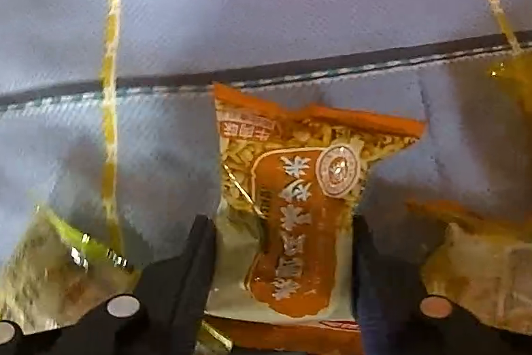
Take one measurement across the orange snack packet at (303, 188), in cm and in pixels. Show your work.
Real size ≈ 5.9 cm
Edge pixels: (279, 324), (319, 105)
Apparent size = sqrt((319 - 279)^2 + (324 - 105)^2) = 223 px
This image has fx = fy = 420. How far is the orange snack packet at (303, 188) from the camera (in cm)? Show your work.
Distance from the camera = focal length * real size / apparent size = 420 * 5.9 / 223 = 11.1 cm
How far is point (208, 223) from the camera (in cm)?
10.7
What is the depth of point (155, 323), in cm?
7.5
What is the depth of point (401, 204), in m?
0.132
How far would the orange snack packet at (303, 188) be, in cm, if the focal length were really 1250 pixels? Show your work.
Distance from the camera = focal length * real size / apparent size = 1250 * 5.9 / 223 = 33.1 cm
